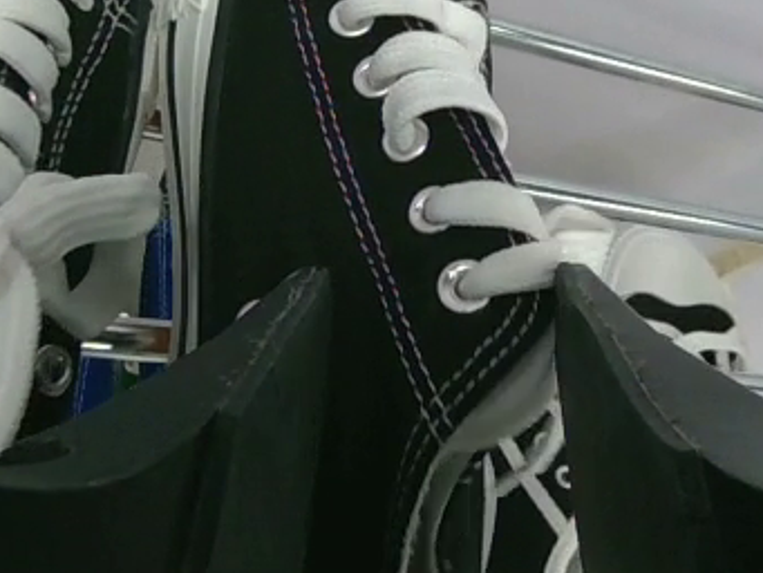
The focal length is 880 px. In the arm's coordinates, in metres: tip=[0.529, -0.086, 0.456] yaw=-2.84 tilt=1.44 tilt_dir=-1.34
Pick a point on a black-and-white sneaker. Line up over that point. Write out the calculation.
Black-and-white sneaker: pixel (323, 86)
Going straight down, the gripper lands at: (439, 288)
Gap right in the picture ≈ -0.022 m
Gap up in the picture ≈ 0.040 m
Picture right, in the arm's axes = (cos(yaw), sin(yaw)) = (cos(-2.84), sin(-2.84)) = (-0.955, -0.297)
Picture up, in the arm's axes = (-sin(yaw), cos(yaw)) = (0.297, -0.955)
Move = gap right × picture right + gap up × picture up = -0.022 × (-0.955, -0.297) + 0.040 × (0.297, -0.955) = (0.033, -0.032) m
Goal = tip + move = (0.529, -0.086) + (0.033, -0.032) = (0.562, -0.118) m
Length of the move = √(0.033² + (-0.032)²) = 0.046 m
Lined up before moving (within 0.02 m)? 0.046 ≥ 0.02, so no
